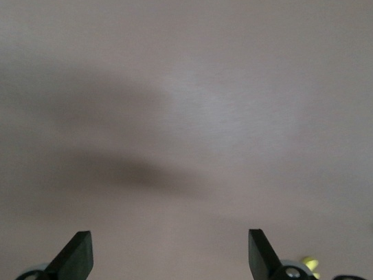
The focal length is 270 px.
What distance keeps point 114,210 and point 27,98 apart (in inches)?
5.00

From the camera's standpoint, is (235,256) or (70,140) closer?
(70,140)

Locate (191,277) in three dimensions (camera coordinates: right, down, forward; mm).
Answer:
(6, 140, 273)

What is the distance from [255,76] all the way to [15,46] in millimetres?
213

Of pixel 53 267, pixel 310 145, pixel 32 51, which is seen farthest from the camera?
pixel 310 145

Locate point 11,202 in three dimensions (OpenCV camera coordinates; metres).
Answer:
(-0.159, 0.056, 0.241)

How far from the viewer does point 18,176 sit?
23.9 cm

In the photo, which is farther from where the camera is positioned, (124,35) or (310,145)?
(310,145)

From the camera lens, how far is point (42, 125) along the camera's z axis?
0.235 meters

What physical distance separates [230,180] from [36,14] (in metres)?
0.227

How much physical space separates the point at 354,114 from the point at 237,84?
0.128m

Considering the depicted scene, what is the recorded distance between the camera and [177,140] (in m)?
0.250

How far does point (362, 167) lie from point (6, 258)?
365mm

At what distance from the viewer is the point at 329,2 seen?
247mm

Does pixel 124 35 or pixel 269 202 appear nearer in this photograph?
pixel 124 35

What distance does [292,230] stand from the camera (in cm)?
27.8

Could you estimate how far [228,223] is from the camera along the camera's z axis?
0.269 metres

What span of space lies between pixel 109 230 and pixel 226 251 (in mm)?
120

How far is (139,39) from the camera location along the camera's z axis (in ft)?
0.765

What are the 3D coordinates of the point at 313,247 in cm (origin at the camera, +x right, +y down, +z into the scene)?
(13.7, 11.6, 28.5)

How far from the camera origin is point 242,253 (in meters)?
0.275

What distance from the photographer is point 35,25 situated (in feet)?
0.729

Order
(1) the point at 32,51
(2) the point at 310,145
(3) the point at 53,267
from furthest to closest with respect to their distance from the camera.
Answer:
1. (2) the point at 310,145
2. (1) the point at 32,51
3. (3) the point at 53,267
